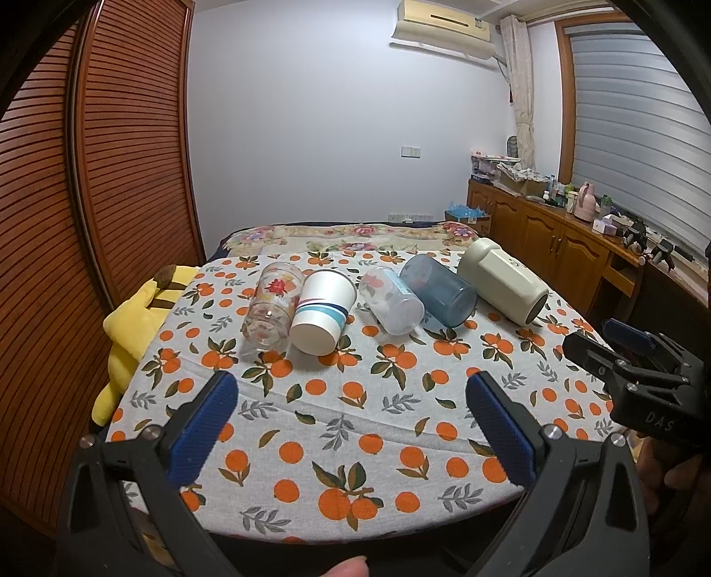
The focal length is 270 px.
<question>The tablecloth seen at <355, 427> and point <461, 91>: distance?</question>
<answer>265.4cm.</answer>
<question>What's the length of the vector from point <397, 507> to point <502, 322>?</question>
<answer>30.0cm.</answer>
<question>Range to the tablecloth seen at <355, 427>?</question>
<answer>22.5cm.</answer>
